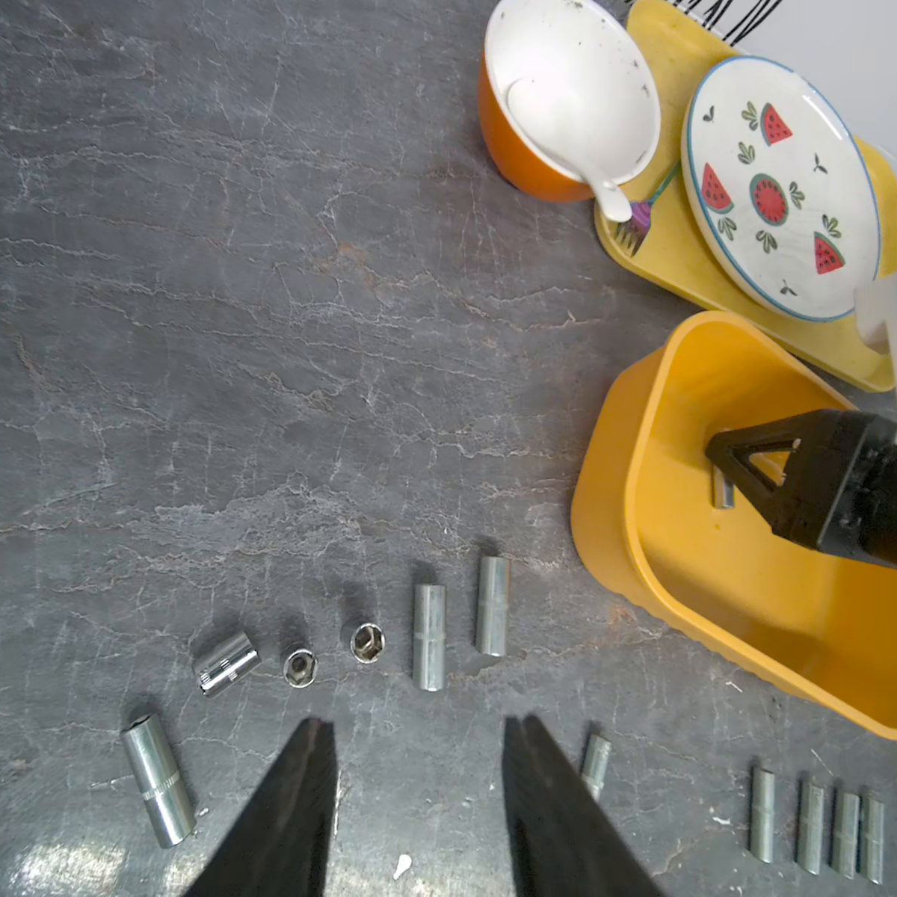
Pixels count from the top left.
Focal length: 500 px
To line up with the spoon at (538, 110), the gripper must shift right.
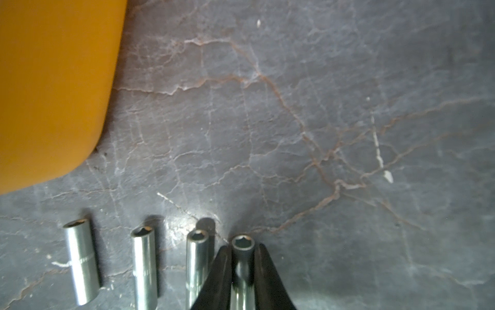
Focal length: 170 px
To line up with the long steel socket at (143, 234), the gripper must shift left.
